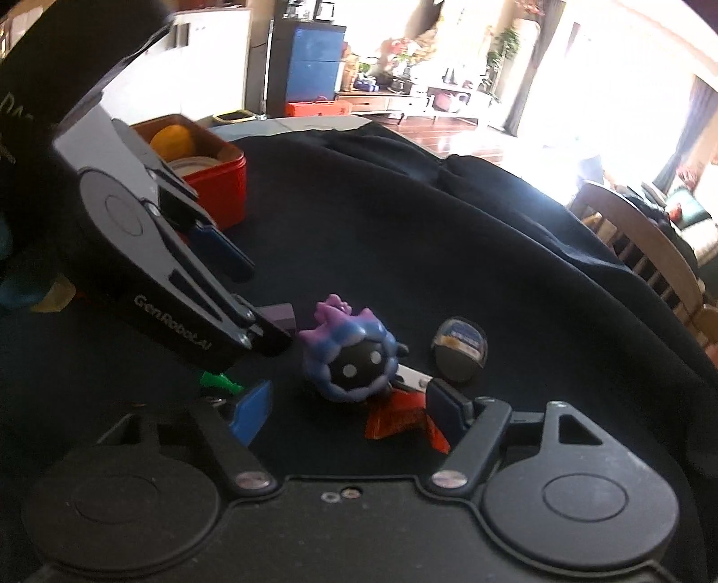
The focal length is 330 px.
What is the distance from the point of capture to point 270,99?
1.94 m

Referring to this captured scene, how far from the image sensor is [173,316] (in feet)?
0.31

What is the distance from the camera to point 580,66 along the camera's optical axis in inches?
103.17

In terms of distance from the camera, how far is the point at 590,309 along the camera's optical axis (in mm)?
229

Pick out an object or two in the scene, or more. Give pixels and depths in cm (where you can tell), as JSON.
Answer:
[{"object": "green pawn", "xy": [220, 381]}, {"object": "red wrapper", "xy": [395, 417], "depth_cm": 18.2}, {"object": "round purple-and-blue toy", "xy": [348, 358], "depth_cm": 16.7}]

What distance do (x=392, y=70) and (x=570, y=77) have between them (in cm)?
249.0

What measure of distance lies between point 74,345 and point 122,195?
16.2cm

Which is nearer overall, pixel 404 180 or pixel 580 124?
pixel 404 180

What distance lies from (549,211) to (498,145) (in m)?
3.76

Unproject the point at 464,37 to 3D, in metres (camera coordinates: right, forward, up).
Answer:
(1.205, 2.604, 2.925)

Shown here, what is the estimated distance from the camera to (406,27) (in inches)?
90.95

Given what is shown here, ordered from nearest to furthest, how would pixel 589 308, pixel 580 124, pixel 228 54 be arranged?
pixel 589 308 → pixel 228 54 → pixel 580 124

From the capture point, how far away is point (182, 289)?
3.98 inches

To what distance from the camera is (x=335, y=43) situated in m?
1.78

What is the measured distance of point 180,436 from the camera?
0.246 feet

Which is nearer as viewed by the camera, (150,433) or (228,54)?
(150,433)

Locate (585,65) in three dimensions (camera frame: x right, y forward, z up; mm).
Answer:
(2898, 2554, 3013)

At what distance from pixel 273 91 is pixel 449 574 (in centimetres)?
245.5
